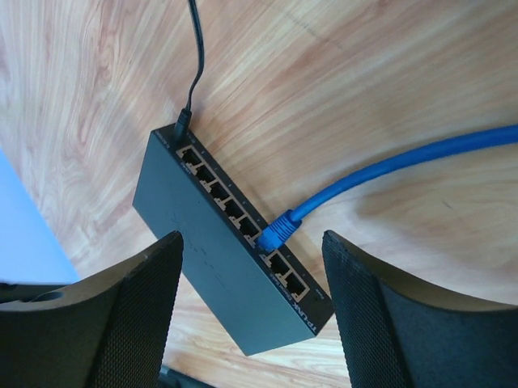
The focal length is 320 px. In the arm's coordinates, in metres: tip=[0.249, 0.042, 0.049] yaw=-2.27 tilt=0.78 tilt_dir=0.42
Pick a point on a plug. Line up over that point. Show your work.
Plug: at (275, 230)
Going straight down, the gripper lands at: (282, 214)
Offset right in the image ≈ -0.003 m
Offset up in the image ≈ -0.012 m
Image right, in the arm's axes = (cos(yaw), sin(yaw)) = (cos(-2.27), sin(-2.27)) = (-0.644, -0.765)
Image up, in the arm's axes = (-sin(yaw), cos(yaw)) = (0.765, -0.644)
Move = offset right × image right + offset up × image up = -0.003 × (-0.644, -0.765) + (-0.012) × (0.765, -0.644) = (-0.007, 0.010) m
Goal = tip + move = (0.249, 0.042) + (-0.007, 0.010) = (0.242, 0.052) m
Length of the move = √((-0.007)² + 0.010²) = 0.012 m
Already lined up (within 0.02 m)? 0.012 < 0.02, so yes
